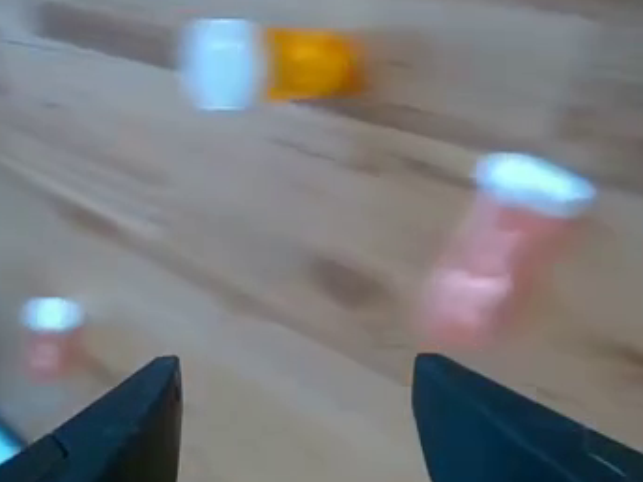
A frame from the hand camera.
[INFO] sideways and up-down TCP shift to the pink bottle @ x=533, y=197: Right: 79 millimetres, up: 12 millimetres.
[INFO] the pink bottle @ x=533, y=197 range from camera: 190 millimetres.
